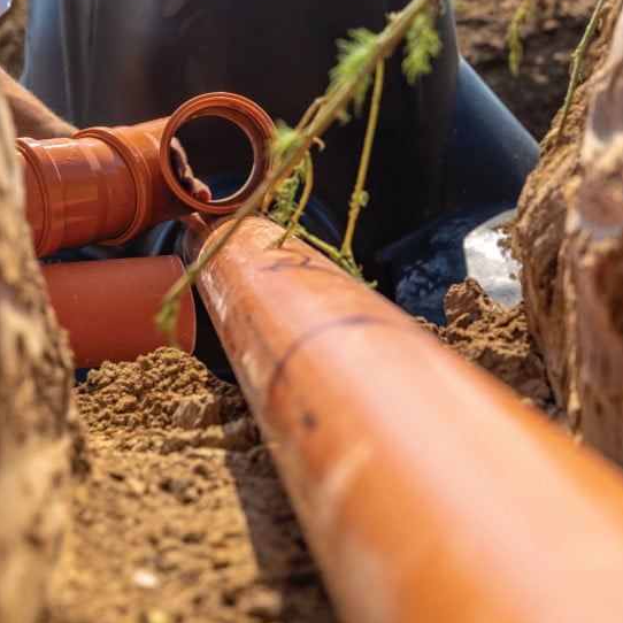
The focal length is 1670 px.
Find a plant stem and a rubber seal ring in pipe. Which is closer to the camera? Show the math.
Plant stem: pixel (362, 167), depth ≈ 120.6 cm
Rubber seal ring in pipe: pixel (239, 118), depth ≈ 170.1 cm
Comparison: 120.6 < 170.1
Closer: plant stem
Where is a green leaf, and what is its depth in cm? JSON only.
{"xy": [354, 63], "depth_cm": 111.1}
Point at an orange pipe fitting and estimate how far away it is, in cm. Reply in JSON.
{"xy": [127, 175], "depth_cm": 165.3}
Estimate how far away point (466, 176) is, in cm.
208.2
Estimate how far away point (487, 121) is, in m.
2.138
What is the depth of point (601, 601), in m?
0.836
